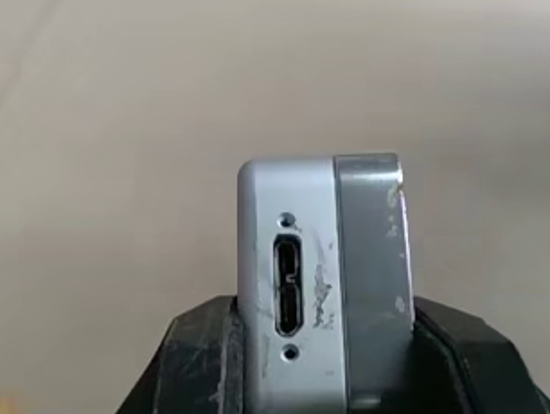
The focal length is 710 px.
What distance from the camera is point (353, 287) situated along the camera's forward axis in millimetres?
90

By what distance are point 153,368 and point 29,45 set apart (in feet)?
1.202

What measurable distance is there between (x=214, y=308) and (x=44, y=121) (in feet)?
0.940

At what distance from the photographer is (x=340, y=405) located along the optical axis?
85 mm

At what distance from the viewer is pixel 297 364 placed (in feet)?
0.282

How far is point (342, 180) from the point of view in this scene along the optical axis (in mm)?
97

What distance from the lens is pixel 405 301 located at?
0.090 metres

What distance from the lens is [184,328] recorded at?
0.085m

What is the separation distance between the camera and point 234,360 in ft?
0.260

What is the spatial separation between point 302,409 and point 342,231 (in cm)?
2.4

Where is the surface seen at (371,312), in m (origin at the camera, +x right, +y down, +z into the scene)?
(0.012, 0.013, 0.089)

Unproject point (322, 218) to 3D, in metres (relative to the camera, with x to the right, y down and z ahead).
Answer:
(0.006, 0.002, 0.094)

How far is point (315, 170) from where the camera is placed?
9.8 centimetres

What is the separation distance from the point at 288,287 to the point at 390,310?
0.043 ft

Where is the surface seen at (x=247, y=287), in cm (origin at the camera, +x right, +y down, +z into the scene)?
(-0.4, 1.0, 9.1)

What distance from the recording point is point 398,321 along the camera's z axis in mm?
89
